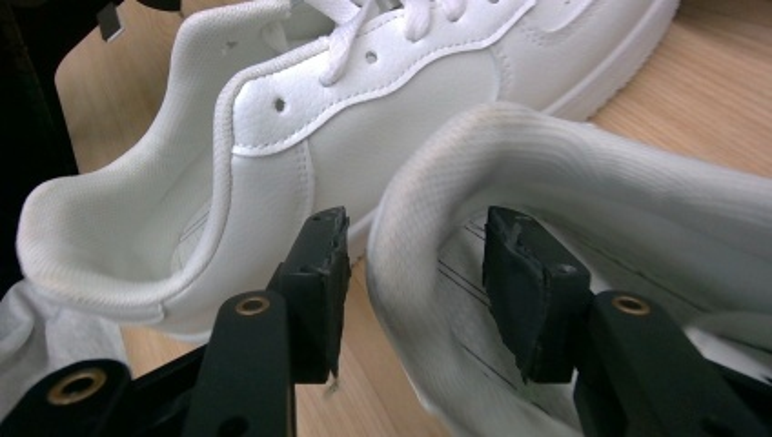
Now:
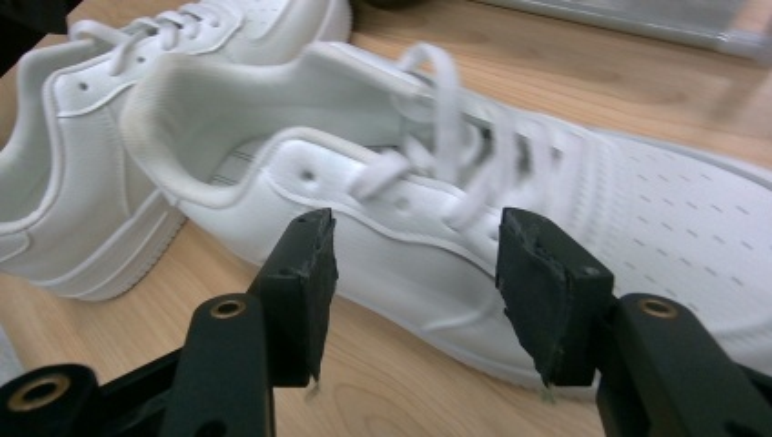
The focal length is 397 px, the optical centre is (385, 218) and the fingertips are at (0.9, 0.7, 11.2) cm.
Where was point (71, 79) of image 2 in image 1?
[263, 89]
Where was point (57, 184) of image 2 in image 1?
[211, 247]
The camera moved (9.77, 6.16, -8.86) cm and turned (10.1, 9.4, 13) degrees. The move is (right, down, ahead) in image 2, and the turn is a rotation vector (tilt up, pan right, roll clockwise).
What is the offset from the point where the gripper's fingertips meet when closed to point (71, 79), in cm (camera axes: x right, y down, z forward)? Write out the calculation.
In image 1: (263, 89)
Lens distortion: small
Without the rotation = (263, 89) rotated by (-10.1, -9.4, -13) degrees = (174, 195)
Disparity in y = 195 - 79 = 116 px
Pixels from centre = 195 - 218 = -23 px
Depth = (focal length · move down - pixels from centre · move ahead) / disparity = (397 · 6.16 - (-23) · (-8.86)) / 116 = (2445.52 - 203.78) / 116 = 2241.74 / 116 = 19.3 cm
Right of the camera ≈ -15.4 cm
Down from the camera ≈ -6.9 cm
Offset = (right, down, depth) - fingertips = (-15.4, -6.9, 19.3) - (0.9, 0.7, 11.2) = (-16.3, -7.6, 8.1) cm
Would the fingertips close on that exact spot? no
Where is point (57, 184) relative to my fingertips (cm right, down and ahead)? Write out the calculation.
In image 1: (211, 247)
Lens distortion: small
Without the rotation = (211, 247) rotated by (-10.1, -9.4, -13) degrees = (139, 377)
Disparity in y = 377 - 184 = 193 px
Pixels from centre = 377 - 218 = 159 px
Depth = (focal length · move down - pixels from centre · move ahead) / disparity = (397 · 6.16 - 159 · (-8.86)) / 193 = (2445.52 - (-1408.74)) / 193 = 3854.26 / 193 = 20.0 cm
Right of the camera ≈ -16.7 cm
Down from the camera ≈ -1.7 cm
Offset = (right, down, depth) - fingertips = (-16.7, -1.7, 20.0) - (0.9, 0.7, 11.2) = (-17.6, -2.4, 8.8) cm
Would the fingertips close on that exact spot? no
